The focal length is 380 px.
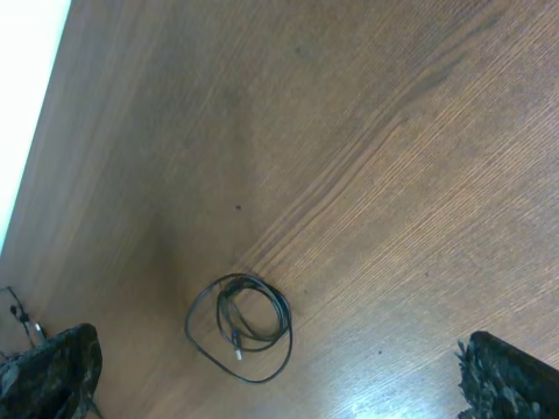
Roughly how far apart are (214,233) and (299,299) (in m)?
0.129

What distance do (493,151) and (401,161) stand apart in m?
0.072

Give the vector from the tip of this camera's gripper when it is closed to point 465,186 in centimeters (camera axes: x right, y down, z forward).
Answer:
(15.4, -5.4, 21.8)

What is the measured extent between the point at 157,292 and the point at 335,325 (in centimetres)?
26.7

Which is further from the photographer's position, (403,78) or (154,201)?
(154,201)

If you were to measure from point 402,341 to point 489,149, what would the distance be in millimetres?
201

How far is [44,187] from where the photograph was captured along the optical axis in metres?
0.612

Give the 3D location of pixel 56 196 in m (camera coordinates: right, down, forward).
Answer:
(-0.353, -0.021, 0.601)

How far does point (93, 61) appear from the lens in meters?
0.486

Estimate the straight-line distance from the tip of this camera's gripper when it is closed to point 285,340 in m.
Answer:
0.372

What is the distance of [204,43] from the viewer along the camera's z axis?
40.0 cm

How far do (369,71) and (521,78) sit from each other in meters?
0.116

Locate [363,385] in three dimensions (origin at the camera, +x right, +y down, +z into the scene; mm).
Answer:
(92, 193, 410)

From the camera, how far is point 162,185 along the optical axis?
482 mm

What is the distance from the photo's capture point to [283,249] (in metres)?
0.417

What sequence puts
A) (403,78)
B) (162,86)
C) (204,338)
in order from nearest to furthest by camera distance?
(403,78) < (162,86) < (204,338)

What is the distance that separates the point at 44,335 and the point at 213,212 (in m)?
0.529

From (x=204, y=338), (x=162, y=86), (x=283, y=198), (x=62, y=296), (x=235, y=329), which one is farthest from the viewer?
(x=62, y=296)

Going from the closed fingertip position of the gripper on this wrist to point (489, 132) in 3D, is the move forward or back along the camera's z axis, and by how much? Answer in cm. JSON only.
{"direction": "forward", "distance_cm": 19.9}

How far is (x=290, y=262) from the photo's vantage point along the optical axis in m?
0.416

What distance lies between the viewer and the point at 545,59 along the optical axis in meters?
0.266

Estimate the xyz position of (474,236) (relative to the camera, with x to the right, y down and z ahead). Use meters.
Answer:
(0.167, 0.023, 0.319)

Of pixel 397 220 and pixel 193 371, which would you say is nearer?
pixel 397 220

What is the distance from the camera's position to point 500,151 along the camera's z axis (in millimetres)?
294

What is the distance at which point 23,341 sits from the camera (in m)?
0.787

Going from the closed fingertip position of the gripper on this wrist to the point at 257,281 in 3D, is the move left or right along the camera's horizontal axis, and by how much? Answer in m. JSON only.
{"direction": "left", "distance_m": 0.026}

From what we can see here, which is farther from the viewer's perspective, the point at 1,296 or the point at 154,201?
the point at 1,296
